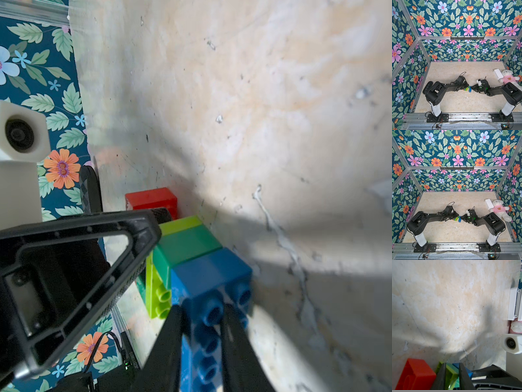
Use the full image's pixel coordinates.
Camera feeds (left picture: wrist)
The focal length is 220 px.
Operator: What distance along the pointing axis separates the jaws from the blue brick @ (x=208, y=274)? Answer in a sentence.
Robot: To be level with the blue brick @ (x=208, y=274), the gripper must still advance 0.7 cm.
